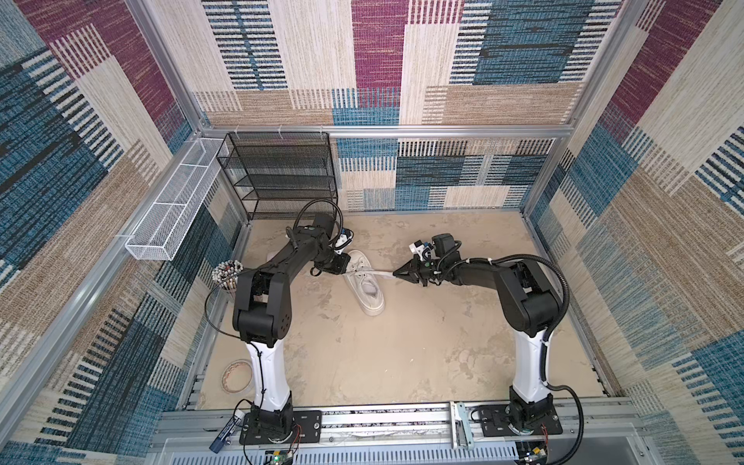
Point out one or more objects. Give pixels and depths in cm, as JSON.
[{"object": "black mesh shelf rack", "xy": [276, 176], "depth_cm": 111.9}, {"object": "white wire mesh tray", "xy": [170, 216], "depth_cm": 75.0}, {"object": "clear tape roll", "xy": [238, 373], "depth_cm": 83.1}, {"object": "aluminium base rail", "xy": [436, 434], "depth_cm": 74.0}]
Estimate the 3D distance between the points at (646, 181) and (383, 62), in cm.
72.9
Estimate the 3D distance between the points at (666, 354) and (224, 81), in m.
1.33
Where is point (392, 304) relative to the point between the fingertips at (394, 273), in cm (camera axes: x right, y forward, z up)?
-0.6, -0.1, -10.2
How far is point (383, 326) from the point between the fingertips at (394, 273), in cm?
17.1
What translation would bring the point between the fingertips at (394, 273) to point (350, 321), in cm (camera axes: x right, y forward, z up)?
-14.2, -3.1, -14.9
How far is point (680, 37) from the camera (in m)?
0.62
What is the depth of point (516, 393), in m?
0.67
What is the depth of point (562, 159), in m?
1.03
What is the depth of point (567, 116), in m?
0.95
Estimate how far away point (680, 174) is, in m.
0.63
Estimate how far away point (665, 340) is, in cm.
68.0
